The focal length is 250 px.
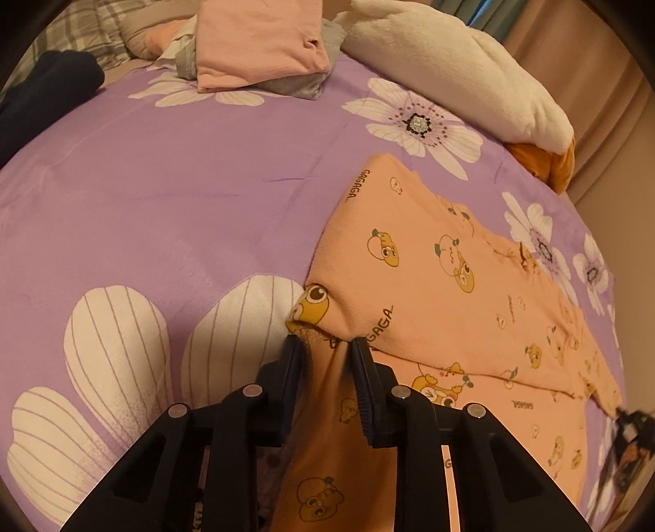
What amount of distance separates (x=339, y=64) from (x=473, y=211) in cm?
33.3

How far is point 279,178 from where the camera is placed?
17.0 centimetres

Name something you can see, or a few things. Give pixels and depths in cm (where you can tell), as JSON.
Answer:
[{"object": "purple flowered bedspread", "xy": [163, 196], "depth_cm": 13.2}, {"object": "peach cartoon-print garment", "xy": [430, 278], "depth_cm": 15.4}, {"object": "white plush cushion", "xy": [462, 77]}]

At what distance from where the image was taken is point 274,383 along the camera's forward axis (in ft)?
0.27

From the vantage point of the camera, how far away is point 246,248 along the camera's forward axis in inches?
5.15

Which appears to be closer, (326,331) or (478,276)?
(326,331)

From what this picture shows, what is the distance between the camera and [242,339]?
106mm

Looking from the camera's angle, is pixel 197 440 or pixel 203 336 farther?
pixel 203 336

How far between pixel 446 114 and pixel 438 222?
0.984 ft

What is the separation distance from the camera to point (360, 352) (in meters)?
0.10

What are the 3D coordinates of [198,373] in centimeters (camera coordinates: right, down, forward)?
(-5.4, 3.9, 9.2)

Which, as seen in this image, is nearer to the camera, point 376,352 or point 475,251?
point 376,352

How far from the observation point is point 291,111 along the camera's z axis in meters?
0.25

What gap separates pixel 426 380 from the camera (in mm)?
121

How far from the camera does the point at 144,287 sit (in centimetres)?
10.1

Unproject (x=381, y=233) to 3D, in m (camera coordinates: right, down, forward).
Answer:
(0.033, -0.028, 0.148)

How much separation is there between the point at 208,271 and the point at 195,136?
0.14 metres

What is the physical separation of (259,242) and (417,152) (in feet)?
0.86
